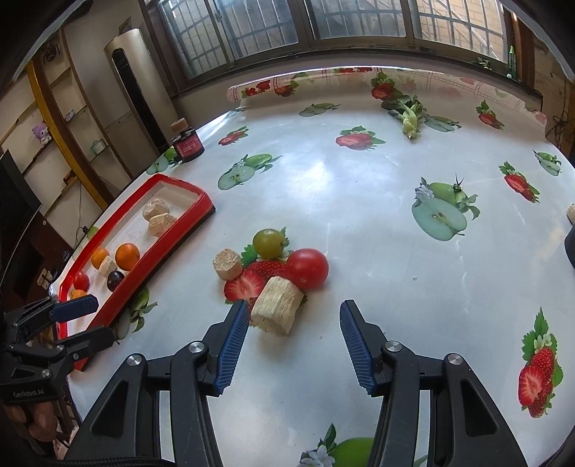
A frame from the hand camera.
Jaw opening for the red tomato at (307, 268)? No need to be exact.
About 3 cm across.

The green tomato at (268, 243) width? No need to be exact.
3 cm, roughly.

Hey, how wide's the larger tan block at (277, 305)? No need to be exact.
Close to 3 cm.

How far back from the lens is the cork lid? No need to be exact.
Its depth is about 35 cm.

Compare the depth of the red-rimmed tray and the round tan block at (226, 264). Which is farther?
Farther: the red-rimmed tray

